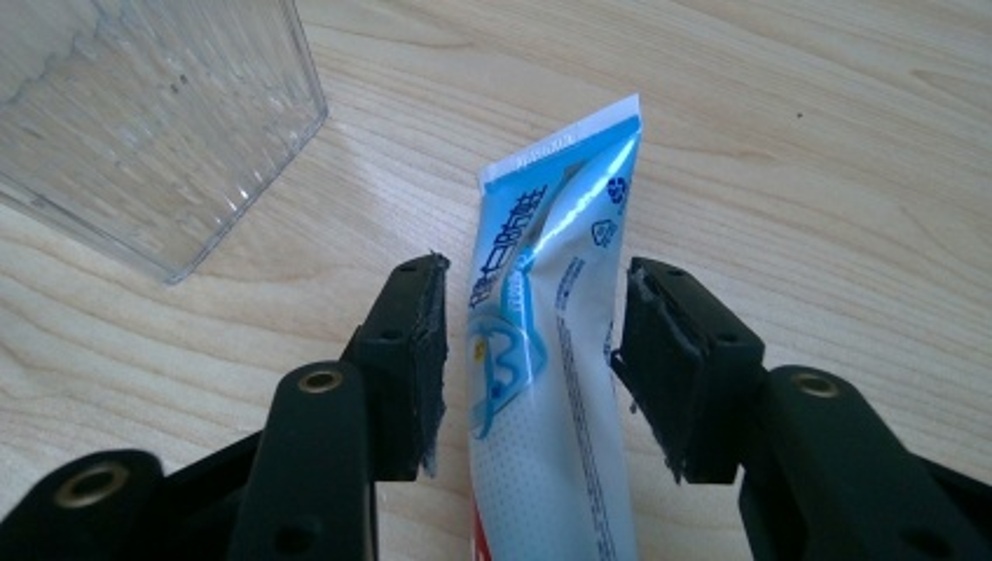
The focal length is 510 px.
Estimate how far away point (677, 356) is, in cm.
8.1
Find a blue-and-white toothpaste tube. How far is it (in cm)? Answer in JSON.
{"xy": [546, 440], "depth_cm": 10.2}
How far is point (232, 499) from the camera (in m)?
0.063
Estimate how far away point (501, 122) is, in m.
0.176
